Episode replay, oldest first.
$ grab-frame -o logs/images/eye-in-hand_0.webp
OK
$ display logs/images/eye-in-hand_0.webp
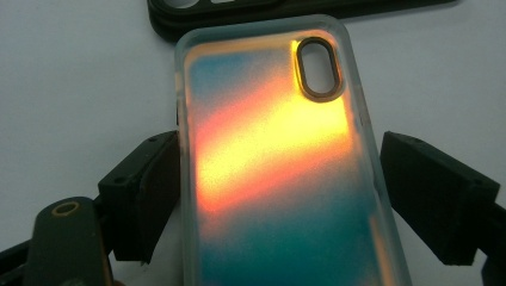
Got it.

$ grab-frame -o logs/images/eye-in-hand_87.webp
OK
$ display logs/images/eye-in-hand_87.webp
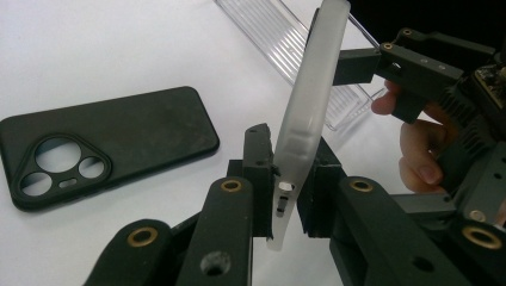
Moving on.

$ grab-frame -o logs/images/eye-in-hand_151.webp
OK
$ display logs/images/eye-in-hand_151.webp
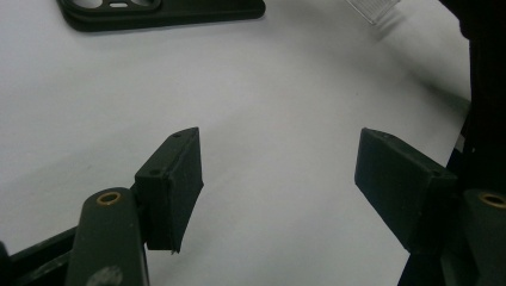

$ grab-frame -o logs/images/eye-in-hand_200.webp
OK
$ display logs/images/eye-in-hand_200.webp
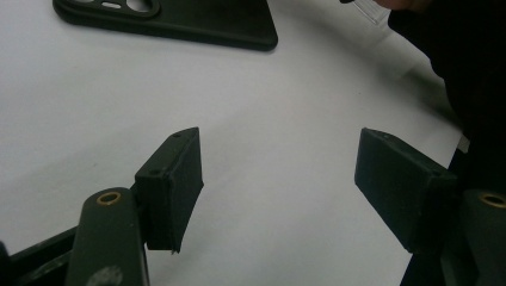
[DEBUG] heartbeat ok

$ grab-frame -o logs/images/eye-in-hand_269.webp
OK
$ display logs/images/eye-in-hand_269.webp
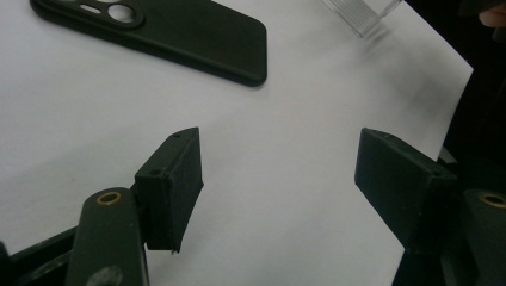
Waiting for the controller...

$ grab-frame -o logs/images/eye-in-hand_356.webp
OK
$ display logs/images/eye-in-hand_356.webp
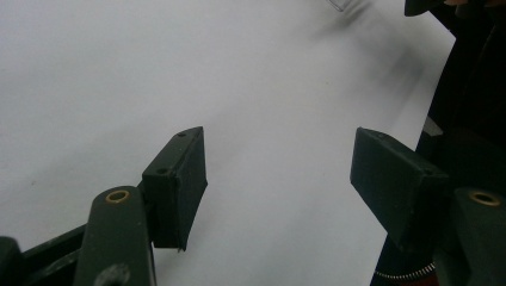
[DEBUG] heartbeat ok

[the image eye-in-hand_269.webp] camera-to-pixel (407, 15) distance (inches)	17.2
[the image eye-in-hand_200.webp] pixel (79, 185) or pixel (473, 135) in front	pixel (79, 185)
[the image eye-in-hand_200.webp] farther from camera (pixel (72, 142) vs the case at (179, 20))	case at (179, 20)
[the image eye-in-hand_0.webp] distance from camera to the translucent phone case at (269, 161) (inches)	3.3
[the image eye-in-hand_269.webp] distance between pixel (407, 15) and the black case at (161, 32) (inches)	17.3
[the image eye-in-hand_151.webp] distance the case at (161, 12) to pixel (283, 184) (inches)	6.1
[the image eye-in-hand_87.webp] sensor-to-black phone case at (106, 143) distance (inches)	8.5
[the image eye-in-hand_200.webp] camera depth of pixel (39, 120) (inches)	5.5
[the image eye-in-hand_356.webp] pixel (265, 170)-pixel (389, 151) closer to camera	pixel (389, 151)
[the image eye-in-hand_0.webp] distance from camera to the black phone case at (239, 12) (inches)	3.9
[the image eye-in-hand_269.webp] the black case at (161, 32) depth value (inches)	7.4
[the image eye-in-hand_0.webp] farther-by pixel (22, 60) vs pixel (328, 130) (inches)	1.0
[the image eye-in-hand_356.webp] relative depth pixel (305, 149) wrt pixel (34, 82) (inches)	2.4
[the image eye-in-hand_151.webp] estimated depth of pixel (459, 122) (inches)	11.9
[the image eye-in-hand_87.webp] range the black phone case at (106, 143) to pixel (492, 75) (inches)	10.6
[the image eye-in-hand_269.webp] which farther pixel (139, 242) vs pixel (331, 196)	pixel (331, 196)
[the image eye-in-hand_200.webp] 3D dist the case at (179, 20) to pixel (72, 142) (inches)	4.5
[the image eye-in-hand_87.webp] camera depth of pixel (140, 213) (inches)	8.4
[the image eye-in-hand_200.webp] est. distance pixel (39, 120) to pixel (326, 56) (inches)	9.3
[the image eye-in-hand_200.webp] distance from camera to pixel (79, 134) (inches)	5.6
